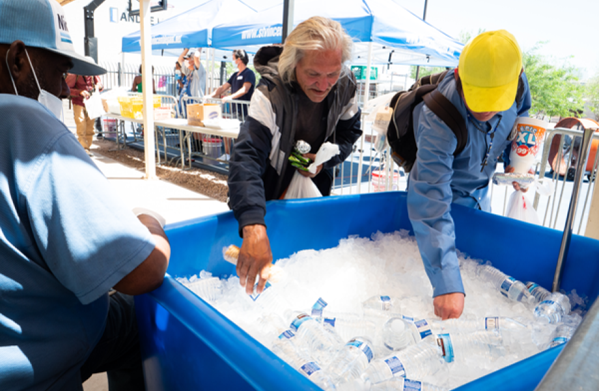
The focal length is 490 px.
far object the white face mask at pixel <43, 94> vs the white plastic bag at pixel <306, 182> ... the white plastic bag
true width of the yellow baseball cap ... 20.1 cm
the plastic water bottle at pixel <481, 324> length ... 22.3 cm
